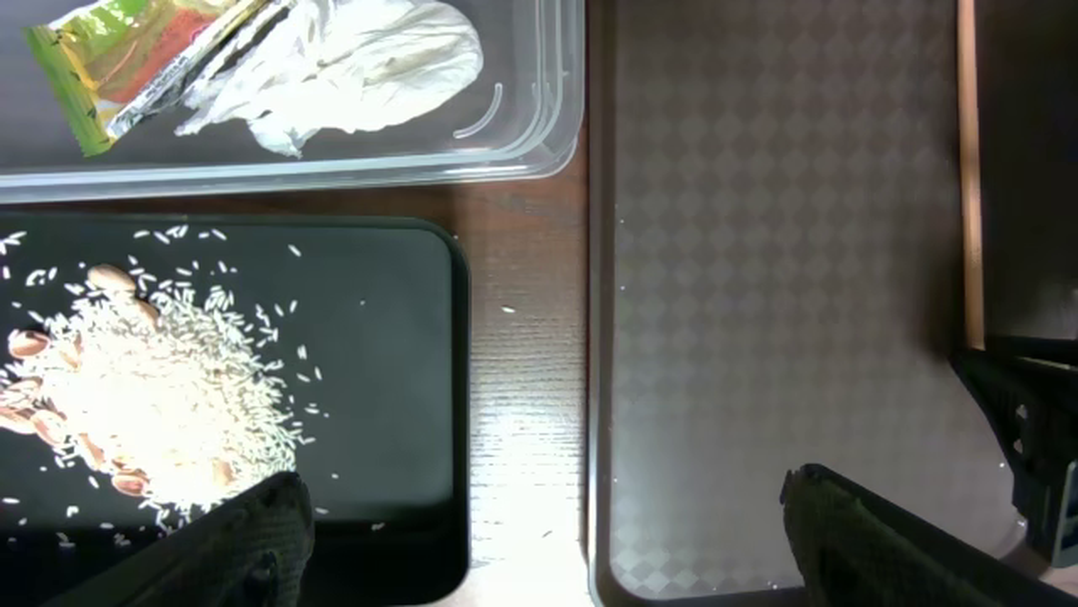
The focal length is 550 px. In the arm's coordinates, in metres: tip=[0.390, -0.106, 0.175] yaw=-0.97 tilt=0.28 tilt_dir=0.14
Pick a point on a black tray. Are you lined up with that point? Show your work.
Black tray: pixel (376, 280)
Where the gripper would land: (495, 297)
Error right in the picture: about -0.057 m
Error up in the picture: about 0.009 m
Picture right, in the arm's axes = (cos(yaw), sin(yaw)) = (cos(-0.97), sin(-0.97)) = (0.565, -0.825)
Picture up, in the arm's axes = (-sin(yaw), cos(yaw)) = (0.825, 0.565)
Move = error right * picture right + error up * picture up = -0.057 * (0.565, -0.825) + 0.009 * (0.825, 0.565) = (-0.025, 0.052) m
New position = tip + move = (0.390, -0.106) + (-0.025, 0.052) = (0.365, -0.054) m
Distance to move = sqrt((-0.025)^2 + 0.052^2) = 0.058 m
Lined up (within 0.02 m)? 0.058 >= 0.02, so no
